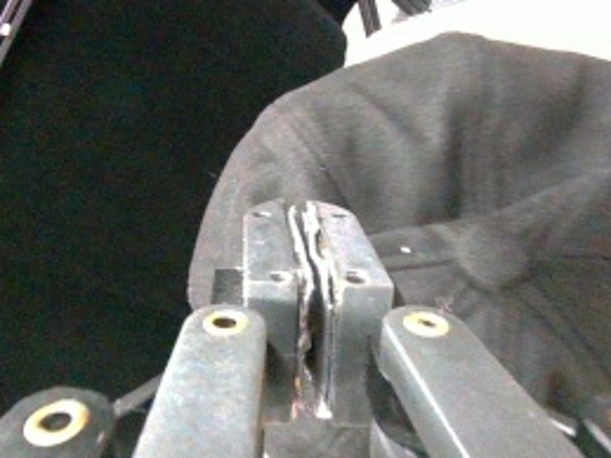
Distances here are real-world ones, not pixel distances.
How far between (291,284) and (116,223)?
1.19 m

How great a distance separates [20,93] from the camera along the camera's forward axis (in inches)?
40.10

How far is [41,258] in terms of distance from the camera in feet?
3.60

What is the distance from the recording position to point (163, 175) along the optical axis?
1240 millimetres

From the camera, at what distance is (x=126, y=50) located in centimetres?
114.0

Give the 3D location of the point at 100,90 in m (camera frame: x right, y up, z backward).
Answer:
(-0.469, 0.316, -1.117)

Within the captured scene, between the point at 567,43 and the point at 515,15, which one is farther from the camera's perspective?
the point at 515,15

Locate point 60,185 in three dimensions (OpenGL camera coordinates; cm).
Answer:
(-55.3, 9.8, -109.8)

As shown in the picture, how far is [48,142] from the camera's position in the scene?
106.8 cm

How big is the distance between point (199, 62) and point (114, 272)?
0.56 meters

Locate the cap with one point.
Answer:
[555, 197]

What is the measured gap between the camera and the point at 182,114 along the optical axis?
1.25m

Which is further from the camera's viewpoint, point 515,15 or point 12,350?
point 12,350

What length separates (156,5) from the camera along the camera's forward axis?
1168 mm

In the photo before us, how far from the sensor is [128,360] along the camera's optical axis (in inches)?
49.48

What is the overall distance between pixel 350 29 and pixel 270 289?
5.612ft

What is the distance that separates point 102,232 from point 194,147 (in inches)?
12.25

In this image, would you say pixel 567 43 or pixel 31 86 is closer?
pixel 567 43
